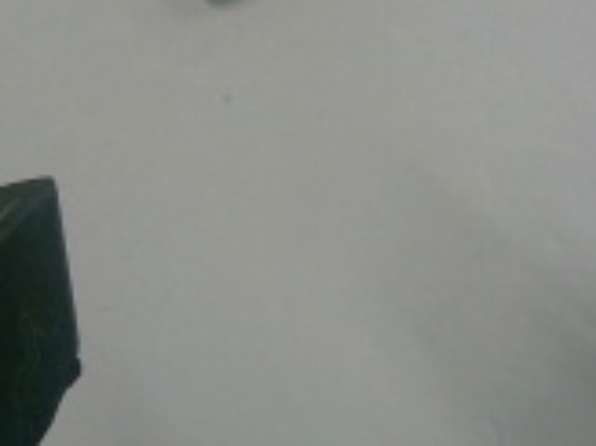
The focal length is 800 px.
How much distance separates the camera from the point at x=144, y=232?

7.8 in

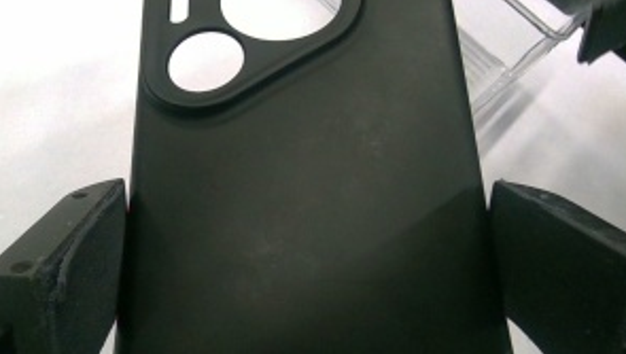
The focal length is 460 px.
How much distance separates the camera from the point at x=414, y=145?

4.0 in

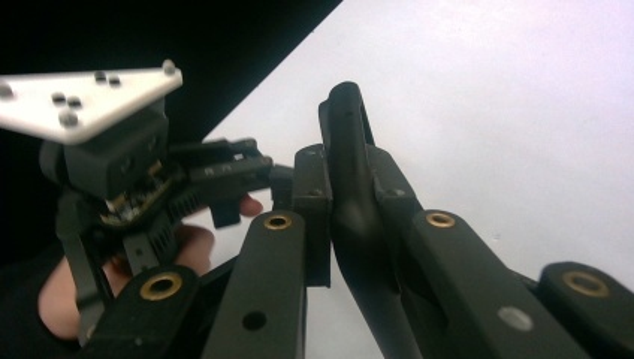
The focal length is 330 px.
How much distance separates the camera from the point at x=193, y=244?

7.3 in

